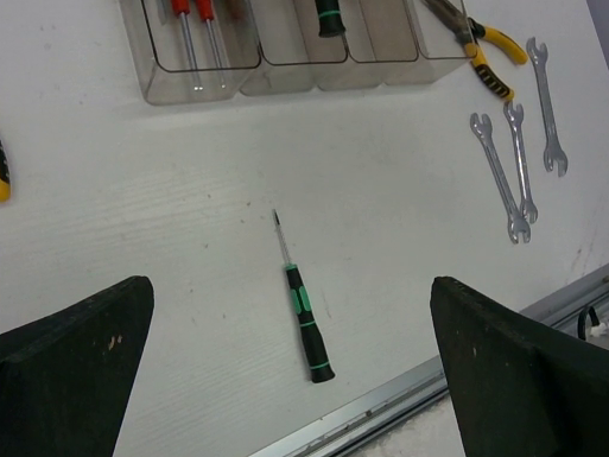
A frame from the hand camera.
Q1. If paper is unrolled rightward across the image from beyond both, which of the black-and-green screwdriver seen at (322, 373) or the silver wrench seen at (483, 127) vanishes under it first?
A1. the black-and-green screwdriver

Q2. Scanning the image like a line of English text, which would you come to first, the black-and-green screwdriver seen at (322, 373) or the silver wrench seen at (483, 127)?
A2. the black-and-green screwdriver

